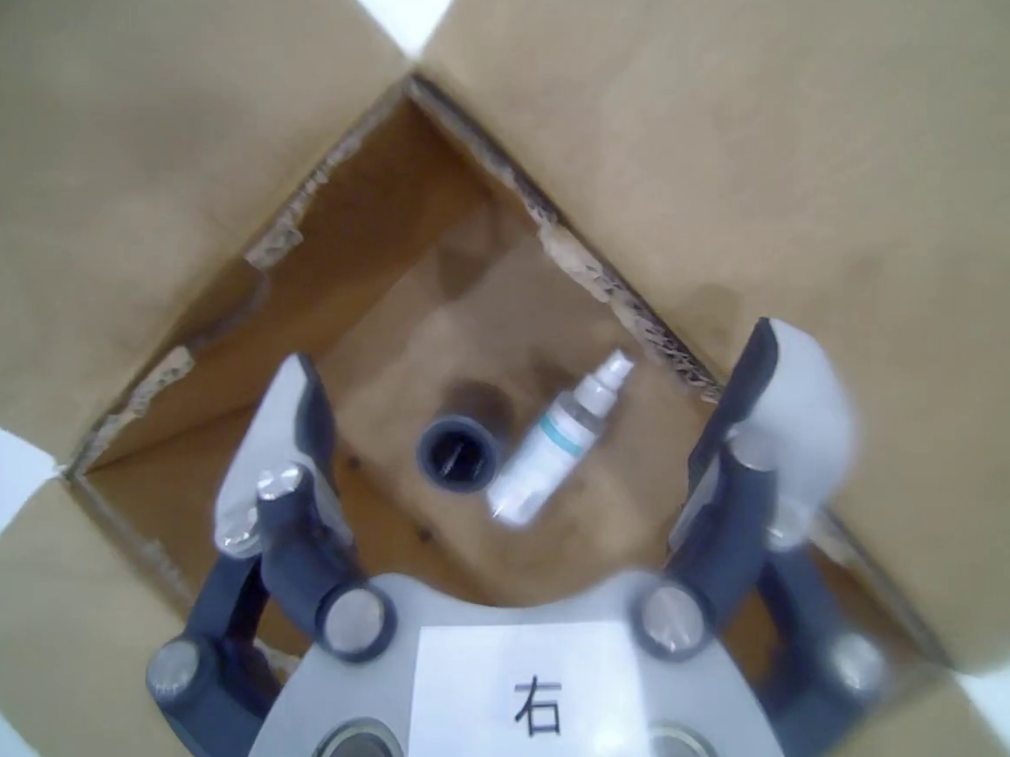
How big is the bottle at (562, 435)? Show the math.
Real size ~ 13.8 cm
Endpoints: (496, 518), (627, 356)
Apparent size = sqrt((627 - 496)**2 + (518 - 356)**2) = 208 px
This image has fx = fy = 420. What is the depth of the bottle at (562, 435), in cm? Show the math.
Distance from the camera = focal length * real size / apparent size = 420 * 13.8 / 208 = 27.9 cm
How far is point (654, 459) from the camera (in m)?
0.302
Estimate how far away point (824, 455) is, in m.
0.070
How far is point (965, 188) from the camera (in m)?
0.094
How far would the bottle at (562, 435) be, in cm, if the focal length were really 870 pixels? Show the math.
Distance from the camera = focal length * real size / apparent size = 870 * 13.8 / 208 = 57.7 cm
